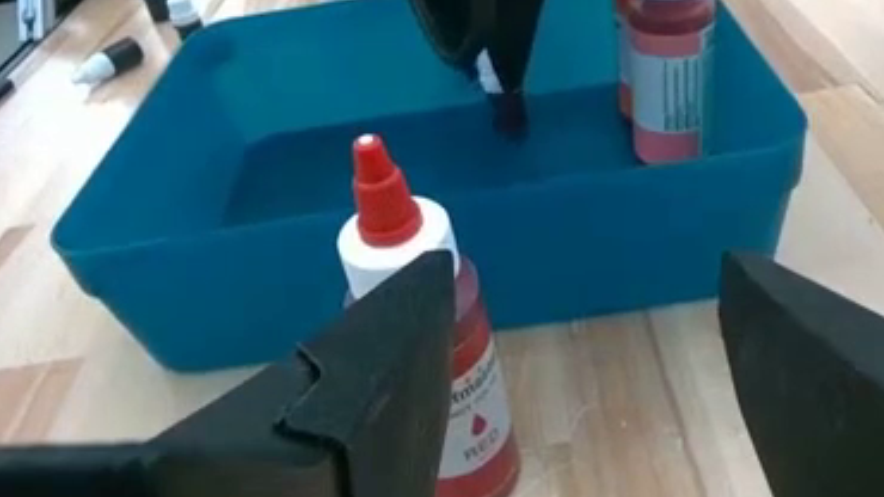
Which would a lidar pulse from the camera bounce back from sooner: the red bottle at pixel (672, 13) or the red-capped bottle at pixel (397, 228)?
The red-capped bottle.
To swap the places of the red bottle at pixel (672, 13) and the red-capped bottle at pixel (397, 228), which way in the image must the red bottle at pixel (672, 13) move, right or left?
Left.
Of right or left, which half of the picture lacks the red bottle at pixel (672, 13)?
Left.
